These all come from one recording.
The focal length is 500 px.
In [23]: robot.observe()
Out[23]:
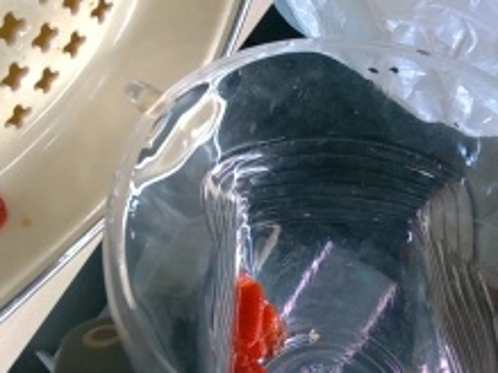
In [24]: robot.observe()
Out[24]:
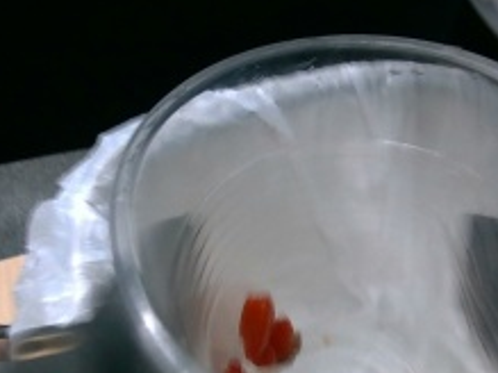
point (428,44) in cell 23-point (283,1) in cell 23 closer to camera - Point (428,44) in cell 23.
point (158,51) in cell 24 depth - 38.4 inches.
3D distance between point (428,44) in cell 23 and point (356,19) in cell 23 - 1.6 inches.
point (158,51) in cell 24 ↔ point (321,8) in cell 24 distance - 12.8 inches.
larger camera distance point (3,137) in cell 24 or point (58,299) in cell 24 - Point (3,137) in cell 24.
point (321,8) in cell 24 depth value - 38.1 inches.
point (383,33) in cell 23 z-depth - 9.4 inches.
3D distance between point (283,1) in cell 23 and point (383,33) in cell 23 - 2.2 inches.
